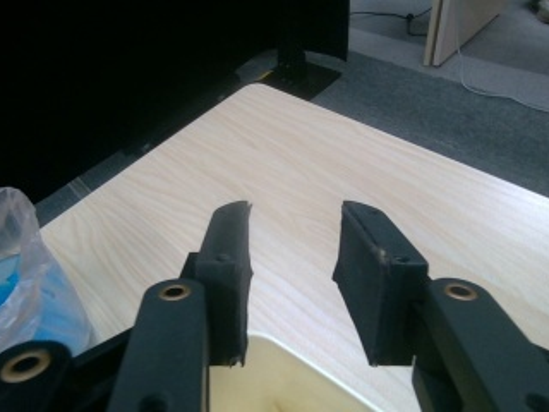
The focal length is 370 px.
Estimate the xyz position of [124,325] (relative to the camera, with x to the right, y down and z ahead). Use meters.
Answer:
(-0.145, 0.115, 0.353)

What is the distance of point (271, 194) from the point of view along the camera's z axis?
0.428m

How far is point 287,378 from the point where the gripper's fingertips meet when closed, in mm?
108

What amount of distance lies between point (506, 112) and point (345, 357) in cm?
136.6

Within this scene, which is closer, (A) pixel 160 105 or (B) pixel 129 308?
(B) pixel 129 308

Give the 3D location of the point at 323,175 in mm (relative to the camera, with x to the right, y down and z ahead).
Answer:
(56, -35, 434)

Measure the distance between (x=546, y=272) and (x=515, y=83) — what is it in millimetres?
1397

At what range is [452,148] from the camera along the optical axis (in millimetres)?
1268

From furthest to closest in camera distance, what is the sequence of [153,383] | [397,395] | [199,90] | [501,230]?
[199,90], [501,230], [397,395], [153,383]

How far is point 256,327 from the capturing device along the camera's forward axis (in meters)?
0.331

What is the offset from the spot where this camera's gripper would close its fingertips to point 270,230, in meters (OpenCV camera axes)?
(-0.009, 0.018, 0.284)

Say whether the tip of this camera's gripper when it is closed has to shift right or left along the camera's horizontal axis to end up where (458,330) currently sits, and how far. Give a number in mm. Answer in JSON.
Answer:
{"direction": "right", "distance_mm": 25}

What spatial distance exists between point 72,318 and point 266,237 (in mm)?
193

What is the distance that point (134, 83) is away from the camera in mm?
1165

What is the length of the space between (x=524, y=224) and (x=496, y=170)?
0.951m

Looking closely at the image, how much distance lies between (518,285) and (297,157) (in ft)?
0.854

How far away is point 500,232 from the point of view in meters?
0.354

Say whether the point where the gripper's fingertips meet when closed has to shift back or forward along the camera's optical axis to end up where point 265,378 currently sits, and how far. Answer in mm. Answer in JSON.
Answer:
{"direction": "forward", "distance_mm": 85}

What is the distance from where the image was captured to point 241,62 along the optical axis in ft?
4.893

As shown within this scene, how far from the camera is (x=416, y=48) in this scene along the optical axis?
167.2 centimetres

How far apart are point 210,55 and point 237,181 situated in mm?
1056

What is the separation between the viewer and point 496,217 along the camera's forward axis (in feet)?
1.197

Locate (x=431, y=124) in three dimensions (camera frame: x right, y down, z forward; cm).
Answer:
(56.1, -29.2, 135.4)

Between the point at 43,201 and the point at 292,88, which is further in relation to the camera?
the point at 292,88

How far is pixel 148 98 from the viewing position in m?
1.235

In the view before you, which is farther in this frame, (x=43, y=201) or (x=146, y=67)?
(x=43, y=201)

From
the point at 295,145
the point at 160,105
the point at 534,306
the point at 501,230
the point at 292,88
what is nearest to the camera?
the point at 534,306
